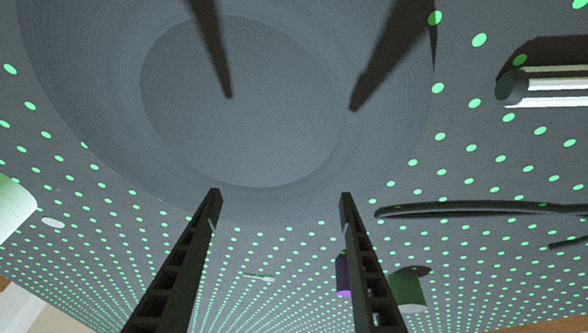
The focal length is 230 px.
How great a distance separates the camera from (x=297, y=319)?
606mm

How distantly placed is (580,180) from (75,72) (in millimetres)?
372

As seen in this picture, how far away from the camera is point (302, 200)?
21.4 cm

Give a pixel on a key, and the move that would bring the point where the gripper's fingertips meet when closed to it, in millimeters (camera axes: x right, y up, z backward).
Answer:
[263, 277], offset (-43, -169, -248)

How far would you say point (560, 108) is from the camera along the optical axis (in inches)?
5.75

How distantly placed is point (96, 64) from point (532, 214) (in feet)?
1.187

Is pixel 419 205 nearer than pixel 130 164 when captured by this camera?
No

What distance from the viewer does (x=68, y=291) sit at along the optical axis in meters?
0.543

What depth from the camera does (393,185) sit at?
208mm

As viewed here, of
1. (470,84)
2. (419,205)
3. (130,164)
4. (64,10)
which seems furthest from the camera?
(419,205)

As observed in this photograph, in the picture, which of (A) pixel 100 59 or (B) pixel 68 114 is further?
(B) pixel 68 114

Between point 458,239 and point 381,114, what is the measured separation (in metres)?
0.219

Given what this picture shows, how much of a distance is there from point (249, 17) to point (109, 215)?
0.288 m

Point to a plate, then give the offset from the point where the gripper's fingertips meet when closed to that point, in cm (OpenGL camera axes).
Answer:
(239, 96), offset (-2.7, 6.3, -0.9)

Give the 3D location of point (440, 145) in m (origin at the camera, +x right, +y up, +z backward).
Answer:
(0.110, 0.016, -0.172)

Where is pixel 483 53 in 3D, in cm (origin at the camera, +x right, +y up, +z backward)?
(10.4, 6.2, -12.6)

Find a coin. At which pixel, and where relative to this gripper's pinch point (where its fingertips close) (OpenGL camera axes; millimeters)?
(53, 222), offset (-298, -53, -153)

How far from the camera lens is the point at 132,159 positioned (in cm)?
18.5

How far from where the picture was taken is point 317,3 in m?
0.106

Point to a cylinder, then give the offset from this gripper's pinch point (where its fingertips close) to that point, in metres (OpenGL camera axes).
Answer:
[342,277], offset (0.071, -0.127, -0.162)

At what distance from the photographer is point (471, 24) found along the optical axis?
4.60 inches
